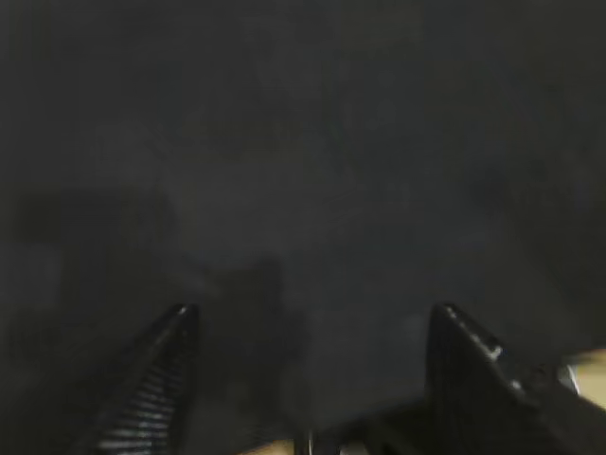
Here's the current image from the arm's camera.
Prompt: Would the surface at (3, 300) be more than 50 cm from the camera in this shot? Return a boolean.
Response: false

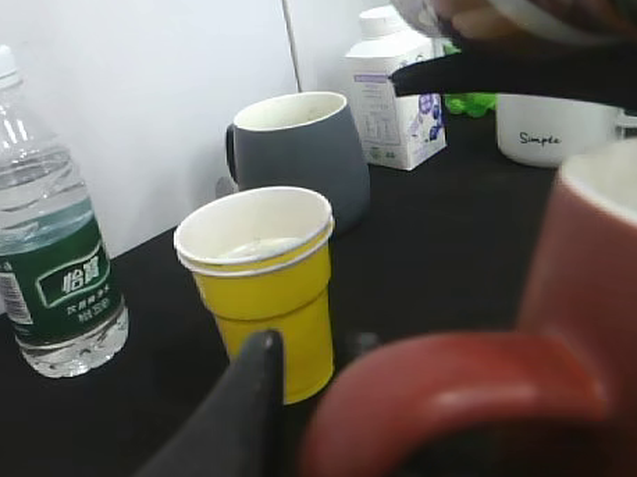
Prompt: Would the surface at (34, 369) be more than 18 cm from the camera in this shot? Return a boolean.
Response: true

